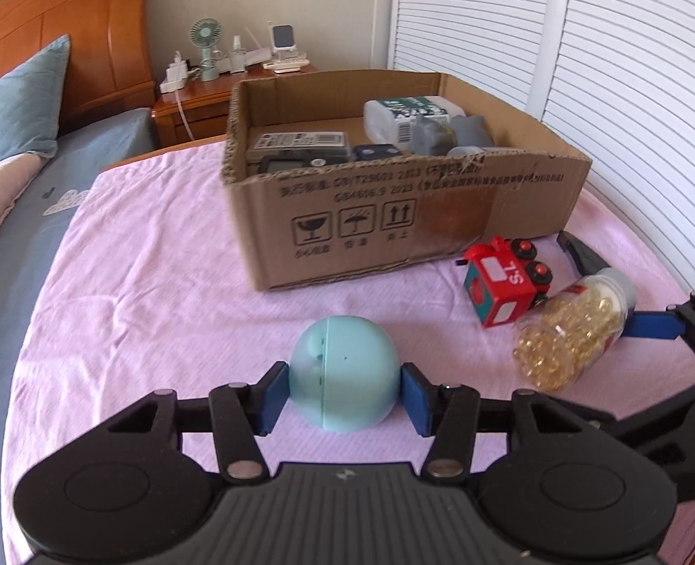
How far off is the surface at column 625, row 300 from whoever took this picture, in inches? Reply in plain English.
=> The distance from the camera to the surface at column 625, row 300 is 6.0 inches.
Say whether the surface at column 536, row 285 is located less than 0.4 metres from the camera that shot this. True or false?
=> true
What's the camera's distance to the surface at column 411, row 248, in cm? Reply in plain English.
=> The z-distance from the camera to the surface at column 411, row 248 is 20.5 centimetres.
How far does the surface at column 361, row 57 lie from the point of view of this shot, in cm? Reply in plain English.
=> The distance from the camera to the surface at column 361, row 57 is 109.5 centimetres.
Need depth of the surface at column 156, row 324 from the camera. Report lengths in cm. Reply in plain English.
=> The estimated depth of the surface at column 156, row 324 from the camera is 18.0 centimetres.
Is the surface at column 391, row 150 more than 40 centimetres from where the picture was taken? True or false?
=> false
